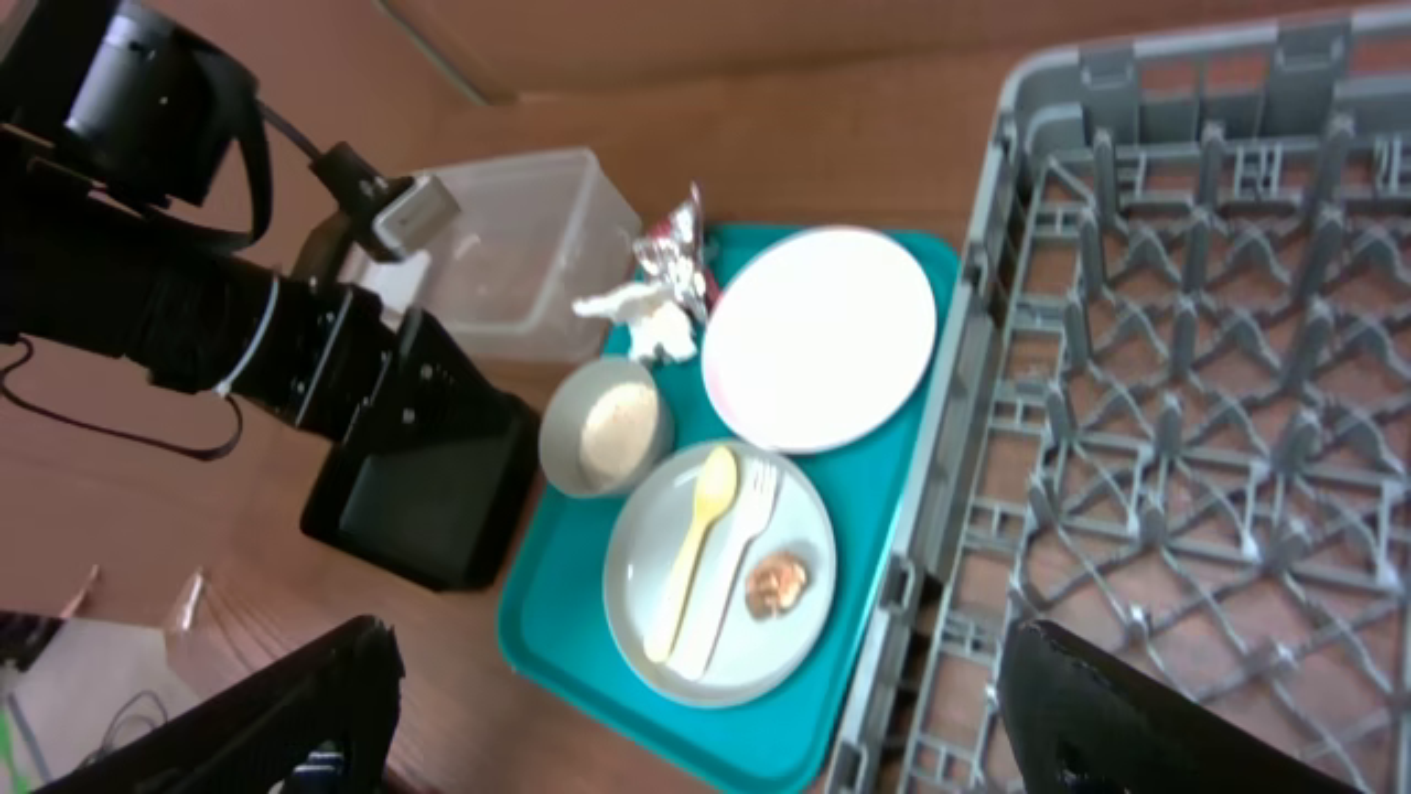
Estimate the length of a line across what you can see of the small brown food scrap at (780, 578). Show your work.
True span ~ 4.8 cm
Edges: (750, 610), (799, 560)
Apparent span = sqrt((799 - 750)**2 + (610 - 560)**2) = 70 px
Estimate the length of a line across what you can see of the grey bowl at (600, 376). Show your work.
True span ~ 11.9 cm
Edges: (551, 483), (652, 381)
Apparent span = sqrt((652 - 551)**2 + (483 - 381)**2) = 144 px
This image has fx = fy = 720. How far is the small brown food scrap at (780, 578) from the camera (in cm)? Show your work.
Distance from the camera = focal length * true span / apparent span = 720 * 4.8 / 70 = 49.4 cm
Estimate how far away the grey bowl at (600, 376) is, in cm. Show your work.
Distance from the camera = focal length * true span / apparent span = 720 * 11.9 / 144 = 59.5 cm
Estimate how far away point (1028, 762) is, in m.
0.09
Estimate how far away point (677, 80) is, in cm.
79.2
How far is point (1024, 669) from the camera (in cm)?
8.9
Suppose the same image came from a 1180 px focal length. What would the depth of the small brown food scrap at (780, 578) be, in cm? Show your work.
Distance from the camera = focal length * true span / apparent span = 1180 * 4.8 / 70 = 80.9 cm
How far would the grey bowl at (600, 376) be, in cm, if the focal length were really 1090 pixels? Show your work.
Distance from the camera = focal length * true span / apparent span = 1090 * 11.9 / 144 = 90.1 cm
